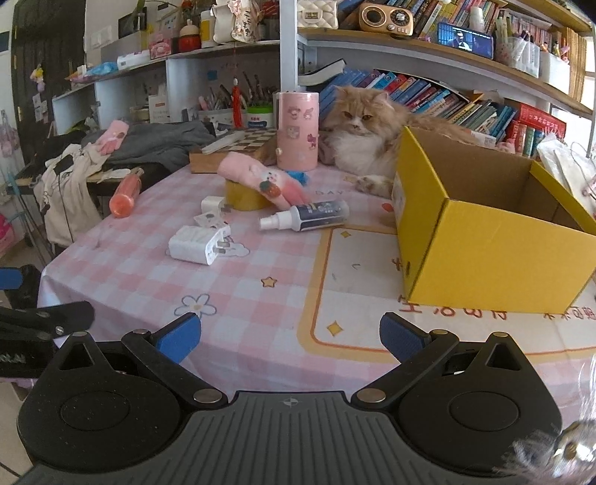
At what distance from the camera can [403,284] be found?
0.900 feet

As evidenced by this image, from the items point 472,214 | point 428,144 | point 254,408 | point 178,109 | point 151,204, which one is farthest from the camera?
point 178,109

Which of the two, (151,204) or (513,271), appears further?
(151,204)

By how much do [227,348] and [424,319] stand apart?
0.178 m

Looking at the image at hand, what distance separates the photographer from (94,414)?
4.2 cm

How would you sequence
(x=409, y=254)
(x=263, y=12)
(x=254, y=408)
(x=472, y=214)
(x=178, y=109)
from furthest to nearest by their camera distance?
(x=178, y=109), (x=263, y=12), (x=409, y=254), (x=472, y=214), (x=254, y=408)

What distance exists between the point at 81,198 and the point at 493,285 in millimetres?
828

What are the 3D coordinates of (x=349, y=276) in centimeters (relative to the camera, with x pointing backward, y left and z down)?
(-28.5, -6.4, 3.0)

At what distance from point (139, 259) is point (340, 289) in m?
0.239

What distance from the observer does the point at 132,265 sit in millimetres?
297

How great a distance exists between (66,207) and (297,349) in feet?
2.405

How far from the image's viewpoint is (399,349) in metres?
0.103

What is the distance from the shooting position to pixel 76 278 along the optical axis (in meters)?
0.273

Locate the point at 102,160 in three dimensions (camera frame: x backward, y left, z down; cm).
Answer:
(-60.5, 50.2, -23.6)

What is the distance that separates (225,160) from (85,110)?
4.252ft

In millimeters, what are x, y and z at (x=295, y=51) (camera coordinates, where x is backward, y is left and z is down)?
(-558, -18, -479)

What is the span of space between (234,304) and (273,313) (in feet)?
0.125

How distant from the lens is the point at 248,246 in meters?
0.331

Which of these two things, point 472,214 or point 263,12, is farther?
point 263,12

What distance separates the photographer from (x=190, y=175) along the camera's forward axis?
21.61 inches

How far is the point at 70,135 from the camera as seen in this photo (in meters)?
0.655

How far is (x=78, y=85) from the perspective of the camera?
77.7cm

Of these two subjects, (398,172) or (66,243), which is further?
(66,243)
